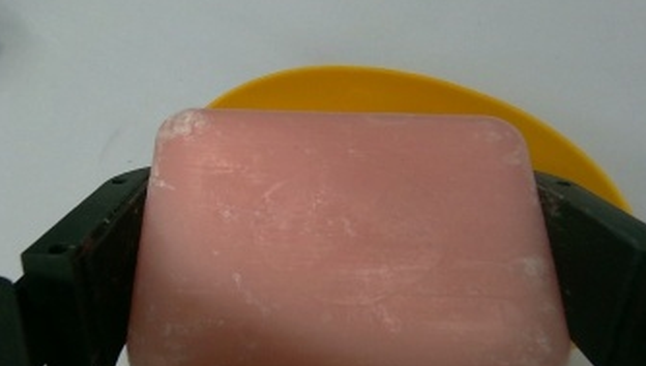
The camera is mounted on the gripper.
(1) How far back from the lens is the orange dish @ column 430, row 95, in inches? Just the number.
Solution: 5.1
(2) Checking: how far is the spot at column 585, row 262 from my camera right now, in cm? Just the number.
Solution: 7.6
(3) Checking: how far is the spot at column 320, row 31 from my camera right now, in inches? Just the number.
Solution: 8.3
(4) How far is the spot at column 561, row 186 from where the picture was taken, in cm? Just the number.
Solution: 8.7
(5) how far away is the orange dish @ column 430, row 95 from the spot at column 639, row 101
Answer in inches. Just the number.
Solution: 3.9
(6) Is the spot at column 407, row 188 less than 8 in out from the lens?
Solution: yep
